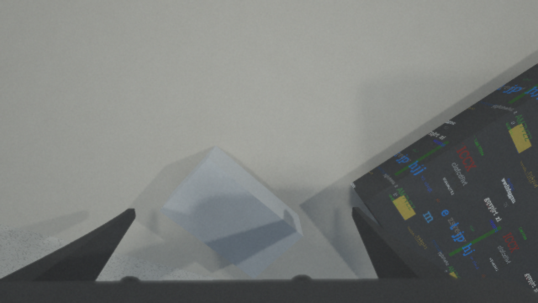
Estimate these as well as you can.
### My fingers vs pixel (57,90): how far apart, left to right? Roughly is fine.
left by 0.09 m

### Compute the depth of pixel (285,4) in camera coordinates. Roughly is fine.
approximately 0.12 m

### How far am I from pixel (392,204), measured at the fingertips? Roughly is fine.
approximately 0.07 m

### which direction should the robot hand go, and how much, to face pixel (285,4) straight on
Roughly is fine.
right by 0.02 m / up by 0.09 m

